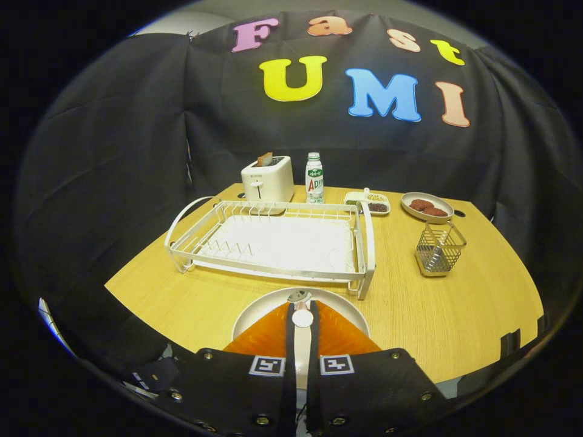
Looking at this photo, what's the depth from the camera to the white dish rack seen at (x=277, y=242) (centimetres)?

Roughly 46.6 centimetres from the viewpoint.

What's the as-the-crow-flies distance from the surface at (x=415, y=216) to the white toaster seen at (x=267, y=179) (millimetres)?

That's roughly 451 millimetres.

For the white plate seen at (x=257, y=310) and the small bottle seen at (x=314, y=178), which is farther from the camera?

The small bottle is further away.

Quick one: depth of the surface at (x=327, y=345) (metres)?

Looks like 0.080 metres.

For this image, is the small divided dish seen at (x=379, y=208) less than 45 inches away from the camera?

Yes.

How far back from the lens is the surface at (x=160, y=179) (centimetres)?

Looks like 82.6 centimetres.

